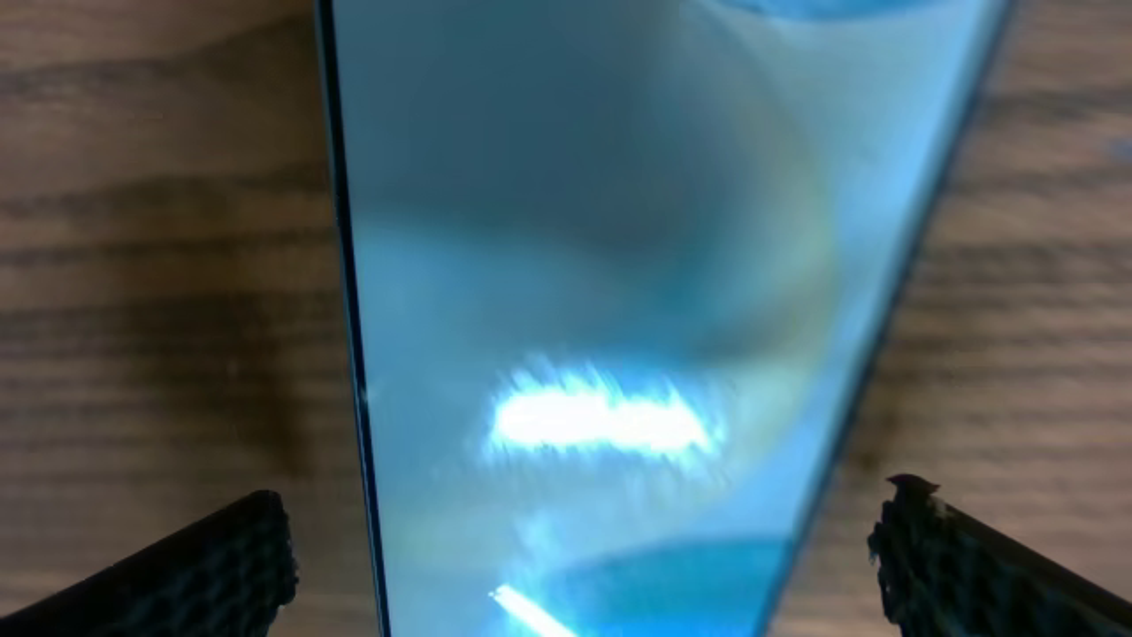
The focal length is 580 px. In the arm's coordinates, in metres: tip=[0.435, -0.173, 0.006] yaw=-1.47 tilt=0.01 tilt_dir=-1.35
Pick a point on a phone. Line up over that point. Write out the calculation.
Phone: at (639, 170)
Spot straight below the gripper: (562, 495)
Offset right in the picture ≈ 0.010 m
Offset up in the picture ≈ 0.056 m
Picture right, in the arm's axes = (cos(yaw), sin(yaw)) = (cos(-1.47), sin(-1.47)) = (0.101, -0.995)
Picture up, in the arm's axes = (-sin(yaw), cos(yaw)) = (0.995, 0.101)
Move = offset right · picture right + offset up · picture up = 0.010 · (0.101, -0.995) + 0.056 · (0.995, 0.101) = (0.057, -0.004) m
New position = tip + move = (0.435, -0.173) + (0.057, -0.004) = (0.492, -0.177) m
Distance to move = √(0.057² + (-0.004)²) = 0.057 m
Lined up already (within 0.02 m)? 0.057 ≥ 0.02, so no
